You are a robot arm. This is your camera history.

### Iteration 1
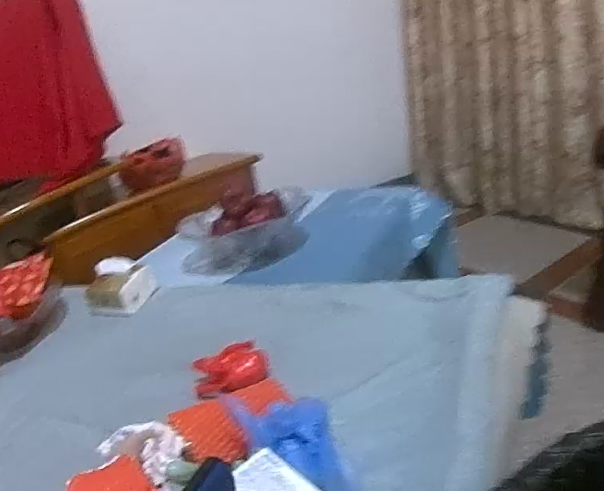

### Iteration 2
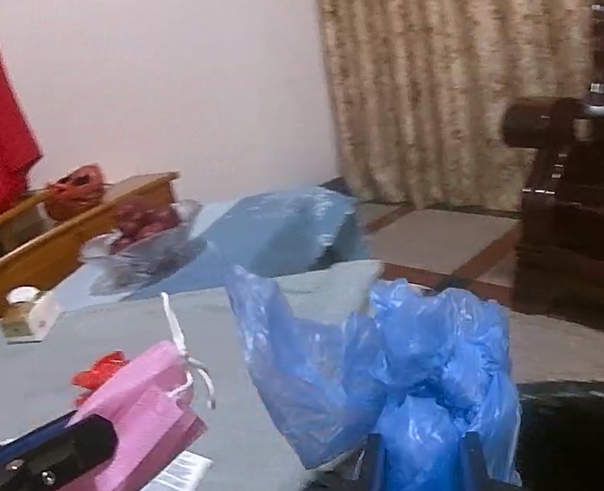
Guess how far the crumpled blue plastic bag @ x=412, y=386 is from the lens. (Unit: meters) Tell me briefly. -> 0.12 metres, roughly.
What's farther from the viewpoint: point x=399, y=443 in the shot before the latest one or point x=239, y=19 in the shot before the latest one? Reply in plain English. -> Point x=239, y=19 in the shot before the latest one, I'd say.
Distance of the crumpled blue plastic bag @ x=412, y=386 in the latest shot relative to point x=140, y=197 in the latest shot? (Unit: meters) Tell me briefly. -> Roughly 1.72 metres.
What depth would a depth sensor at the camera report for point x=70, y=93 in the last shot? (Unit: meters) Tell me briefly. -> Looks like 1.85 metres.
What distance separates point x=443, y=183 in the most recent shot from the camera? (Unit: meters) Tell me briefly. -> Depth: 2.42 metres.
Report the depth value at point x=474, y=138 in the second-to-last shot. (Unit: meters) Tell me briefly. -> Estimated at 2.44 metres.
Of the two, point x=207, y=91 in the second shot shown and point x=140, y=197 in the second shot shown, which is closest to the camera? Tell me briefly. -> Going with point x=140, y=197 in the second shot shown.
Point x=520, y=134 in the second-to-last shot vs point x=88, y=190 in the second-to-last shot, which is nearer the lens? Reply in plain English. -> Point x=88, y=190 in the second-to-last shot, by the look of it.
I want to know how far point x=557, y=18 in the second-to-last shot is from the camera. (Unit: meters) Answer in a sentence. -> The camera is 1.85 metres from point x=557, y=18 in the second-to-last shot.
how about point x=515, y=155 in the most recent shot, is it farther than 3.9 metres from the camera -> Nope
